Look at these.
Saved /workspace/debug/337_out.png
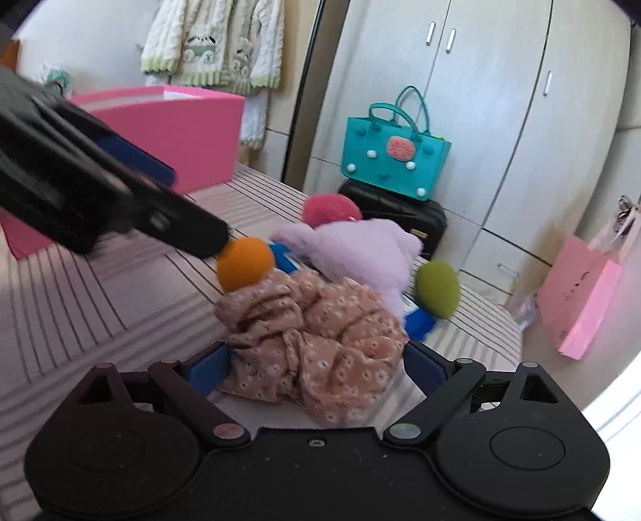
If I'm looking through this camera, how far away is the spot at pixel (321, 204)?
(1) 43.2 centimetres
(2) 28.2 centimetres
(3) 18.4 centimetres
(2) 28.2 centimetres
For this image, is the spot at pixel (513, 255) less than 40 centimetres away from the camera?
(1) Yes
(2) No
(2) No
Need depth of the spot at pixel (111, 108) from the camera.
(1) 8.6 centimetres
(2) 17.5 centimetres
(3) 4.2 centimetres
(2) 17.5 centimetres
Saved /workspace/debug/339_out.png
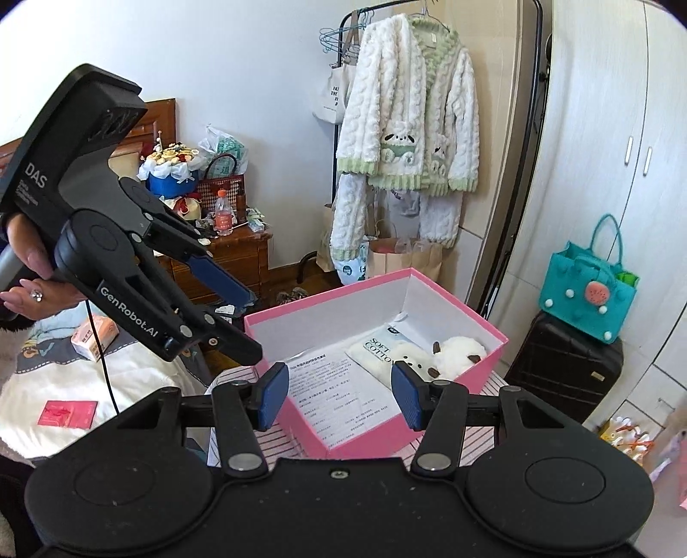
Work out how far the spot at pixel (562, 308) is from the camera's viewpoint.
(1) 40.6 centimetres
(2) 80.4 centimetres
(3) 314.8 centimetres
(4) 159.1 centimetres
(2) 80.4 centimetres
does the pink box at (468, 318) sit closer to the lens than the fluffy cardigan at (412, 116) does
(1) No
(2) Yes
(2) Yes
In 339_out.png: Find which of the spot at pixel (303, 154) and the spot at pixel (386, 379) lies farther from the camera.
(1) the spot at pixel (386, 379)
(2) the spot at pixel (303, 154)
(2) the spot at pixel (303, 154)
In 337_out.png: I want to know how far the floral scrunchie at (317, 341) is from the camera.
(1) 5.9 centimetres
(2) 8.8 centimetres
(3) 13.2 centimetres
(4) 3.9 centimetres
(3) 13.2 centimetres
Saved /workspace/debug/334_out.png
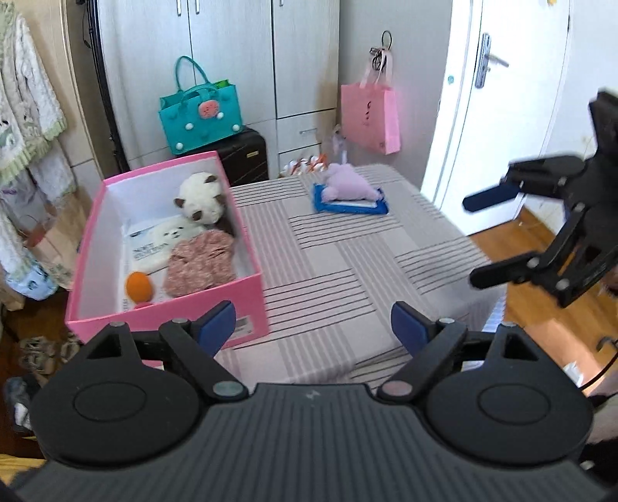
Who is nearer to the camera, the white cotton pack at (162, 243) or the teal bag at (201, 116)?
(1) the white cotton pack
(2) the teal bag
(1) the white cotton pack
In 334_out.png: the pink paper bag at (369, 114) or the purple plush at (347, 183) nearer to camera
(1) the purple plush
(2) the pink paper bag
(1) the purple plush
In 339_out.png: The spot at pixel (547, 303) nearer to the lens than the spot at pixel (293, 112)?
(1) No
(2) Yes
(2) Yes
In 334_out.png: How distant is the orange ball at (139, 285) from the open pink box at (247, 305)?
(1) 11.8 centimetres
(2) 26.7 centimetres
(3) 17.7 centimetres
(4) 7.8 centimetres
(3) 17.7 centimetres
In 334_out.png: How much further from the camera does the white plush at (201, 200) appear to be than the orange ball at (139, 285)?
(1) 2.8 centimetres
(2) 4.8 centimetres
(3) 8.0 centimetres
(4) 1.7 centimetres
(3) 8.0 centimetres
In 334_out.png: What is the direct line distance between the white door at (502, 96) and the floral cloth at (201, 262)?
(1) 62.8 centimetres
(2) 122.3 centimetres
(2) 122.3 centimetres
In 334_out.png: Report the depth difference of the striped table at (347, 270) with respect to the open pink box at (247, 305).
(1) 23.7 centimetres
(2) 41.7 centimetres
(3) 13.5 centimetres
(3) 13.5 centimetres
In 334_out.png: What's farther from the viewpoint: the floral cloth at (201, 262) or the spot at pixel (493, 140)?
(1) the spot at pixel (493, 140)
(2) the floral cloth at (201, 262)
(1) the spot at pixel (493, 140)
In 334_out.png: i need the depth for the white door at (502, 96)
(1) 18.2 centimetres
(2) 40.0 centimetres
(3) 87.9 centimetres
(3) 87.9 centimetres
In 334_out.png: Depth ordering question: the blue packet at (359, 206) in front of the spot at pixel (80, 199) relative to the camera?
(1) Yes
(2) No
(1) Yes
